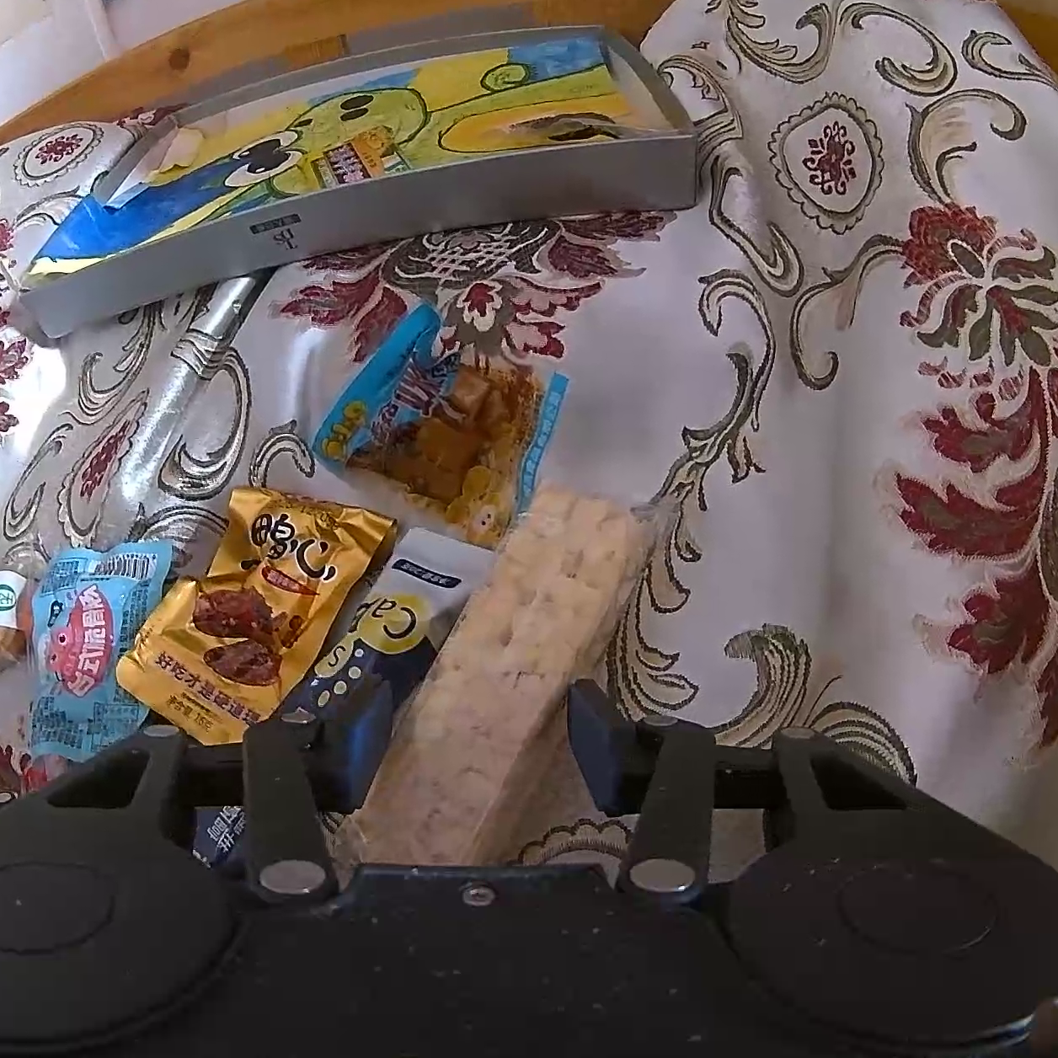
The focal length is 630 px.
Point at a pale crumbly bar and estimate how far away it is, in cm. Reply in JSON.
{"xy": [460, 766], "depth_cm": 14.5}
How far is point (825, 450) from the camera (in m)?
0.190
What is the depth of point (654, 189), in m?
0.229
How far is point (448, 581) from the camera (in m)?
0.207
